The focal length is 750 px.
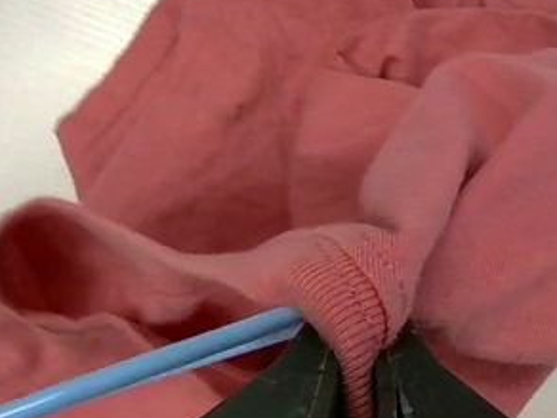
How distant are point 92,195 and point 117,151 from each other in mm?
24

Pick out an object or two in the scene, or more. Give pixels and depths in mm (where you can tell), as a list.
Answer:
- hanger wire (119, 378)
- t-shirt (361, 292): 113 mm

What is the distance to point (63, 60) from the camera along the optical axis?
1.327 feet

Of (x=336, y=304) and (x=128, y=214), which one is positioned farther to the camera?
(x=128, y=214)

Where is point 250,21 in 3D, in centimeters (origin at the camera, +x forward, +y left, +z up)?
(37.4, 1.3, 9.2)

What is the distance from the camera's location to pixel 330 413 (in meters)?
0.096

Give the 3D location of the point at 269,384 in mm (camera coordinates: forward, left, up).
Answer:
(100, 1, -23)

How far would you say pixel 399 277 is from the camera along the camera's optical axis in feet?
0.398

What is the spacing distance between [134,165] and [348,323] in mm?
278

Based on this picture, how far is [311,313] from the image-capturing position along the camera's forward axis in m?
0.113

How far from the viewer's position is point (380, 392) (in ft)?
0.332

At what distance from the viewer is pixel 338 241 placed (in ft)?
0.392

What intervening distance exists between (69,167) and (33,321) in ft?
0.477

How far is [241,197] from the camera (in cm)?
36.2

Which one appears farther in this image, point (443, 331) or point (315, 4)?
point (315, 4)

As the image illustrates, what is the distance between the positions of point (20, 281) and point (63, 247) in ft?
0.065

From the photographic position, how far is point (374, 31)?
36.5cm
